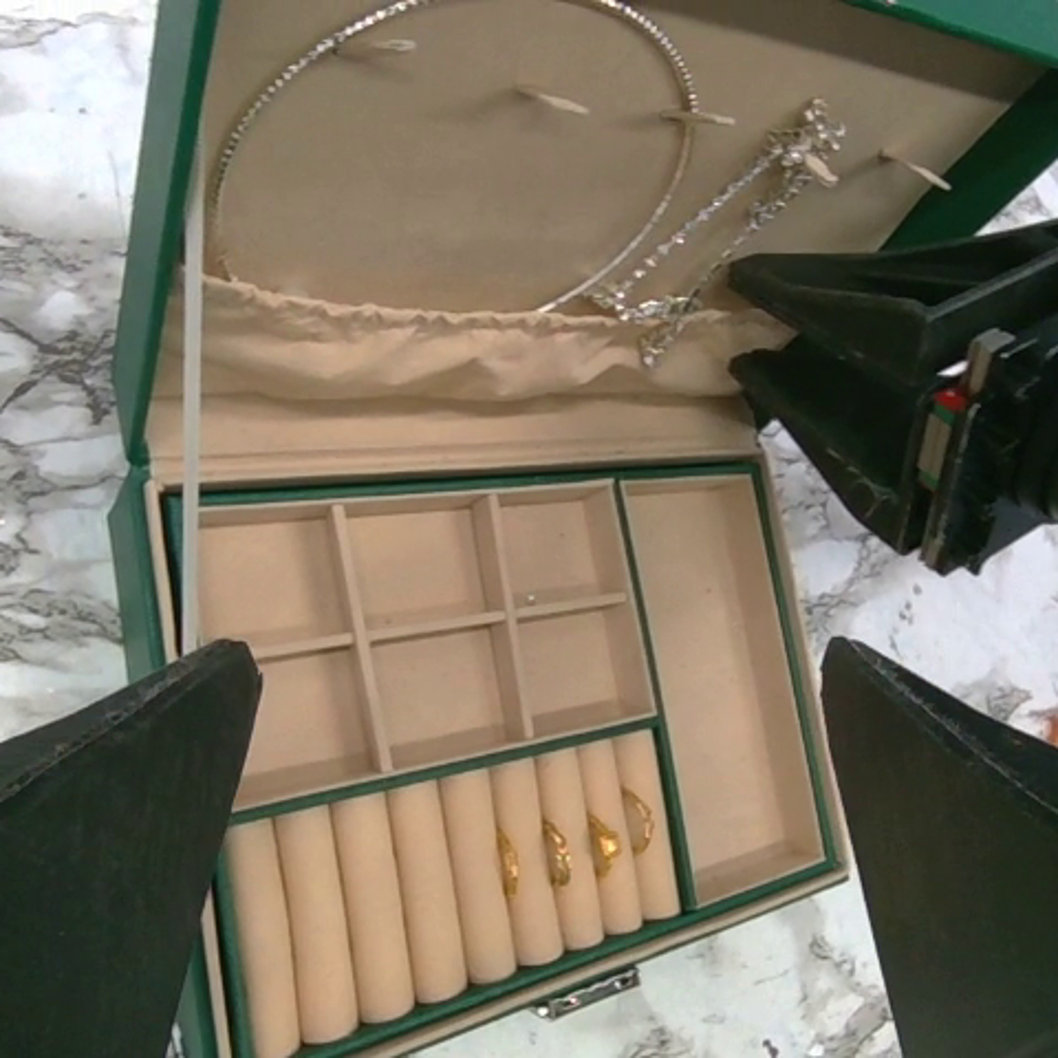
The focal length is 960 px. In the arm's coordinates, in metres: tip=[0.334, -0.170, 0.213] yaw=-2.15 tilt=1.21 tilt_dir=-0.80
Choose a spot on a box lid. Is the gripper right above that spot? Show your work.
Box lid: pixel (1043, 49)
Spot straight below the gripper: (287, 731)
Offset right in the picture ~ 0.118 m
Offset up in the picture ~ 0.150 m
Picture right, in the arm's axes = (cos(yaw), sin(yaw)) = (cos(-2.15), sin(-2.15)) = (-0.547, -0.837)
Picture up, in the arm's axes = (-sin(yaw), cos(yaw)) = (0.837, -0.547)
Move = offset right * picture right + offset up * picture up = 0.118 * (-0.547, -0.837) + 0.150 * (0.837, -0.547) = (0.061, -0.181) m
New position = tip + move = (0.334, -0.170) + (0.061, -0.181) = (0.395, -0.351) m
Distance to move = sqrt(0.061**2 + (-0.181)**2) = 0.191 m
Lined up (within 0.02 m)? 0.191 >= 0.02, so no
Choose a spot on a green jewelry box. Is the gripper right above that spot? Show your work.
Green jewelry box: pixel (486, 530)
Spot straight below the gripper: (287, 731)
Offset right in the picture ~ 0.058 m
Offset up in the picture ~ 0.068 m
Picture right, in the arm's axes = (cos(yaw), sin(yaw)) = (cos(-2.15), sin(-2.15)) = (-0.547, -0.837)
Picture up, in the arm's axes = (-sin(yaw), cos(yaw)) = (0.837, -0.547)
Move = offset right * picture right + offset up * picture up = 0.058 * (-0.547, -0.837) + 0.068 * (0.837, -0.547) = (0.025, -0.086) m
New position = tip + move = (0.334, -0.170) + (0.025, -0.086) = (0.359, -0.256) m
Distance to move = sqrt(0.025**2 + (-0.086)**2) = 0.090 m
Lined up (within 0.02 m)? 0.090 >= 0.02, so no
